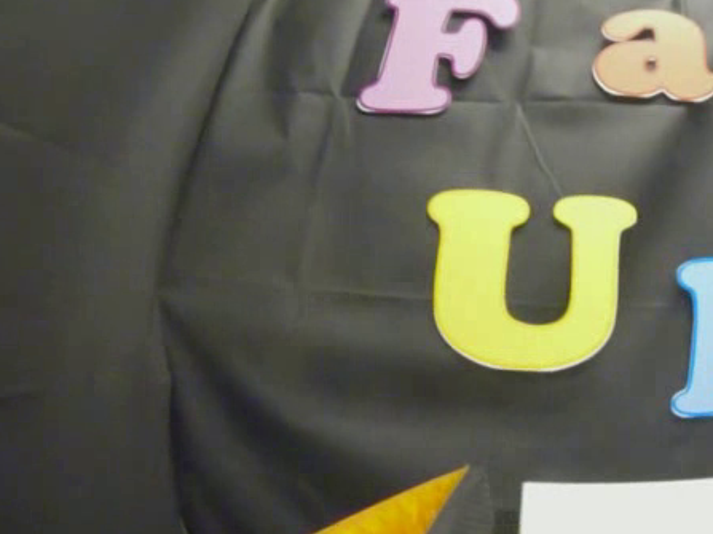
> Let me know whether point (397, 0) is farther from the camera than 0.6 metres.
Yes
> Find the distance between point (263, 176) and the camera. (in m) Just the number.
0.960
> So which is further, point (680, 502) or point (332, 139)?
point (332, 139)
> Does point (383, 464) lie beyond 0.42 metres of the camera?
Yes
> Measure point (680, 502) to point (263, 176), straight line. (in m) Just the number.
0.909
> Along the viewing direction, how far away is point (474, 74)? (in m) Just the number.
0.902
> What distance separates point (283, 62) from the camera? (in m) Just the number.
1.023
